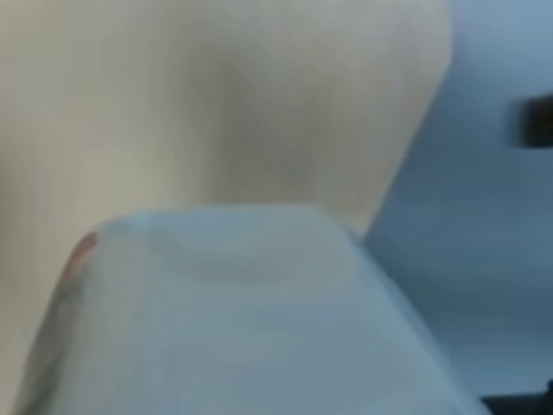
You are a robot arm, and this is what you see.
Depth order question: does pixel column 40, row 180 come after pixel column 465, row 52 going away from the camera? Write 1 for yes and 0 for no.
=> 0
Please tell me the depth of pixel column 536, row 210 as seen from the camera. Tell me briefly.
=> The depth is 22.1in.
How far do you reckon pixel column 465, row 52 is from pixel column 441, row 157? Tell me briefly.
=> Approximately 2.2in.
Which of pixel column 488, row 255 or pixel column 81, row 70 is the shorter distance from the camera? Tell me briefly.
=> Pixel column 81, row 70 sits closer.
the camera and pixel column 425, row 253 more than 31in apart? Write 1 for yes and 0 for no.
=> 0
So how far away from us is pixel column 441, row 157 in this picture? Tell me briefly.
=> Its depth is about 21.7in.
